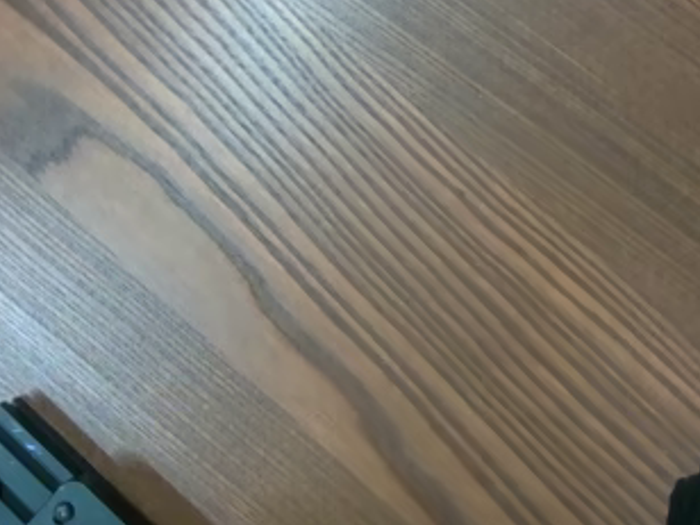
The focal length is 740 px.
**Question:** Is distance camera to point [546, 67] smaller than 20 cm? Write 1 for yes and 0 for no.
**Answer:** 0

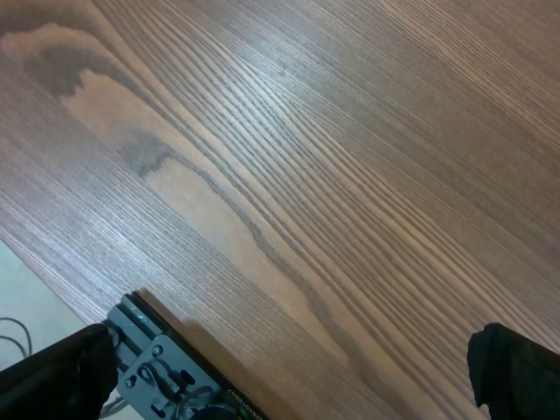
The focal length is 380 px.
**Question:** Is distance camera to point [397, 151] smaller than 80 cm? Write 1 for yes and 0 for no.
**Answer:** 1

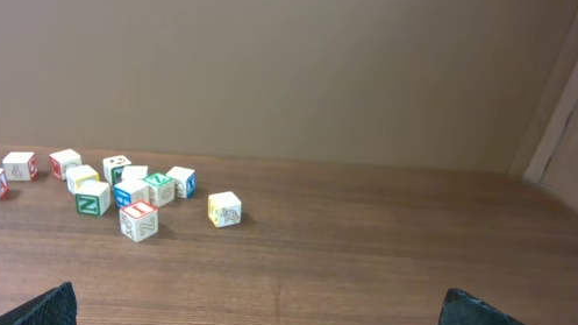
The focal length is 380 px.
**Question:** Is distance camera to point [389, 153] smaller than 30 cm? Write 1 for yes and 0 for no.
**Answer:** 0

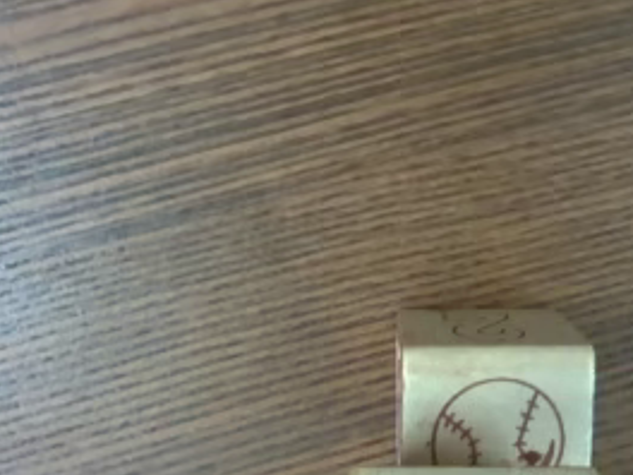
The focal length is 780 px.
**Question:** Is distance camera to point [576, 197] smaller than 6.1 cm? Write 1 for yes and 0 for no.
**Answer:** 0

